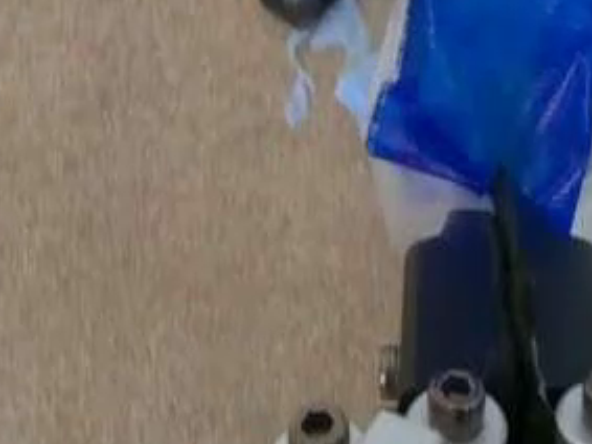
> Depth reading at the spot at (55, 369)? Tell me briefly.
I'd estimate 43.2 cm.
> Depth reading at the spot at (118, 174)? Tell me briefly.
I'd estimate 46.1 cm.
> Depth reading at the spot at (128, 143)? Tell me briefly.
I'd estimate 46.6 cm.
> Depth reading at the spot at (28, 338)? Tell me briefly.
I'd estimate 43.8 cm.
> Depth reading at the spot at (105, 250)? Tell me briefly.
I'd estimate 44.9 cm.
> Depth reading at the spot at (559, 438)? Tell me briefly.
I'd estimate 8.1 cm.
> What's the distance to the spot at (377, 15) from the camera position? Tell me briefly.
Close to 47.4 cm.
